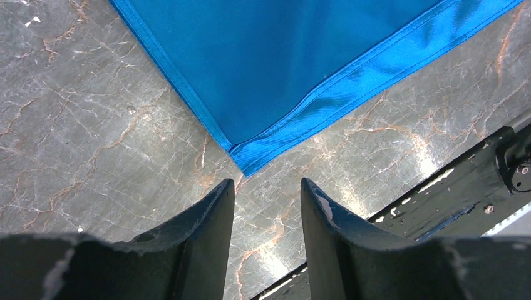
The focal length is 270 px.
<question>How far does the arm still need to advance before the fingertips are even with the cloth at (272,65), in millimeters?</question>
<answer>Moving straight along its axis, the tool tip reaches the level of the cloth at (272,65) after 100 millimeters.</answer>
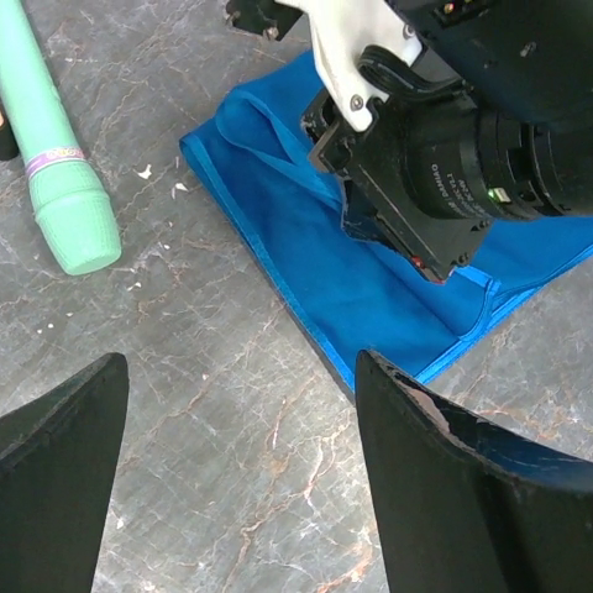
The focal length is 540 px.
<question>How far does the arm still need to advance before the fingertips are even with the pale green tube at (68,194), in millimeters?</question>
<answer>Moving straight along its axis, the tool tip reaches the level of the pale green tube at (68,194) after 160 millimeters.</answer>
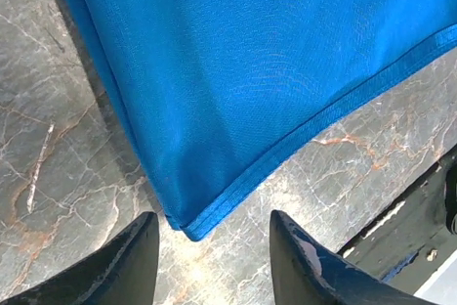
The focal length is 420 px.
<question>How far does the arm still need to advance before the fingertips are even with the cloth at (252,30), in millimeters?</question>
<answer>Moving straight along its axis, the tool tip reaches the level of the cloth at (252,30) after 76 millimeters.</answer>
